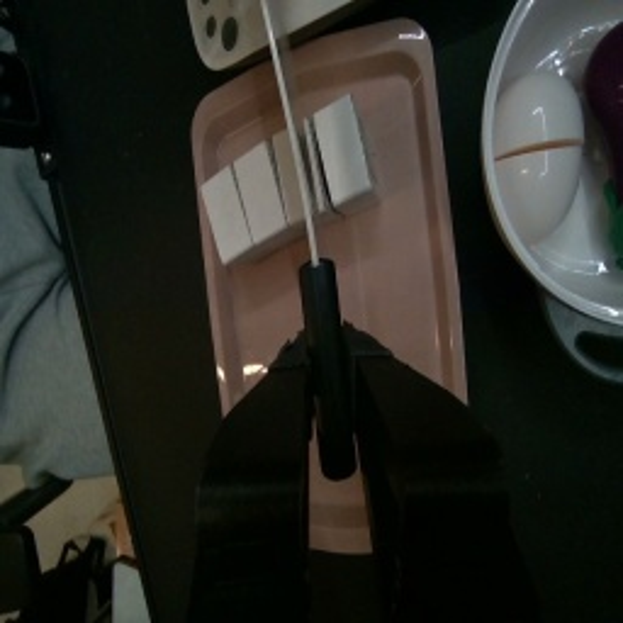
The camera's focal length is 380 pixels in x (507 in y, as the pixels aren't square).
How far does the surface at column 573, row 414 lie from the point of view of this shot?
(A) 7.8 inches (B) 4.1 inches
A
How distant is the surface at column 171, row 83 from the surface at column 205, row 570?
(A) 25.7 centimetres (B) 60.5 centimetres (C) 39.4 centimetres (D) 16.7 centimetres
A
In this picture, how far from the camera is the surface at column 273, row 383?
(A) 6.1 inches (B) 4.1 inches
B
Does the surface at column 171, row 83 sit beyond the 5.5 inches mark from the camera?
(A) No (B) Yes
B
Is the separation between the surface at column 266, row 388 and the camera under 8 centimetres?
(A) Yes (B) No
B
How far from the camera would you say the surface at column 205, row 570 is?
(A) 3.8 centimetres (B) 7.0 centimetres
B
